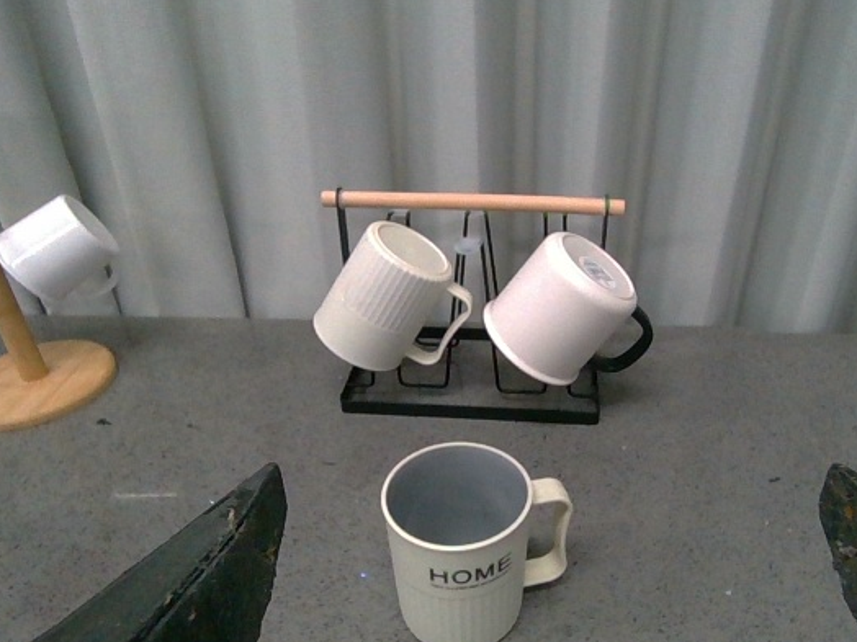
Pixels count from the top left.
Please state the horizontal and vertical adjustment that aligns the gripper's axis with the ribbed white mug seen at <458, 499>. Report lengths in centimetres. Shift 2.7 cm to the left and 23.0 cm down.
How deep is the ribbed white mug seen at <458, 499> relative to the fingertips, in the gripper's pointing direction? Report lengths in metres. Approximately 0.232 m.
